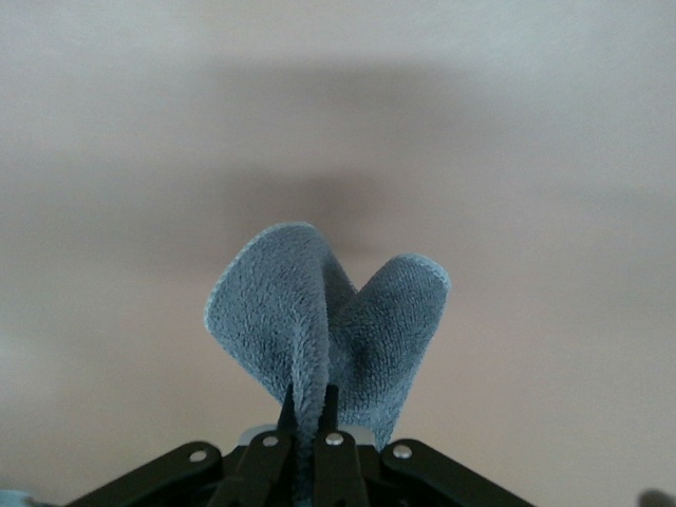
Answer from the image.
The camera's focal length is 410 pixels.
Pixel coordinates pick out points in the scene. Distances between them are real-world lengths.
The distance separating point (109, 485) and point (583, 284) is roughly 18 in.
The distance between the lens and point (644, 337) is 17 in.
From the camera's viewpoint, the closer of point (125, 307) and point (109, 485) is point (109, 485).
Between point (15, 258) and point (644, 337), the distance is 30 in.
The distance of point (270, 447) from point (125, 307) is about 19 in.
